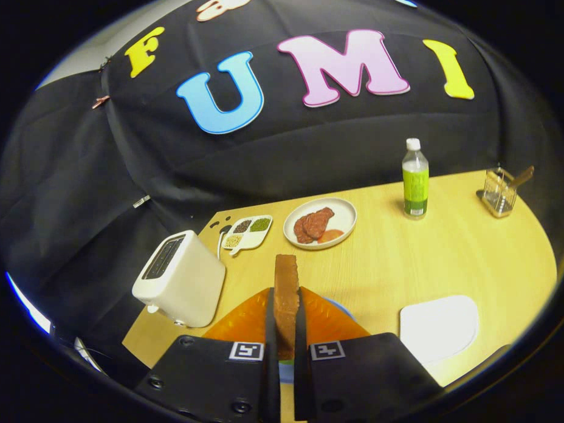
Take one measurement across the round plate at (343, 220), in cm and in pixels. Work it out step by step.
Physical size ≈ 20.5 cm
Opposite edges: (285, 235), (356, 212)
Apparent size = √((356 − 285)² + (235 − 212)²) = 75 px
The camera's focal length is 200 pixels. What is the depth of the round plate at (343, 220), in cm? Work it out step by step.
Distance from the camera = focal length × physical size ÷ apparent size = 200 × 20.5 ÷ 75 = 54.7 cm
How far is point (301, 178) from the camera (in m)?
0.699
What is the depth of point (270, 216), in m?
0.648
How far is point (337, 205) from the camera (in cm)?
56.7
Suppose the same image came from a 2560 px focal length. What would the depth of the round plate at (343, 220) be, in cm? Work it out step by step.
Distance from the camera = focal length × physical size ÷ apparent size = 2560 × 20.5 ÷ 75 = 699.7 cm
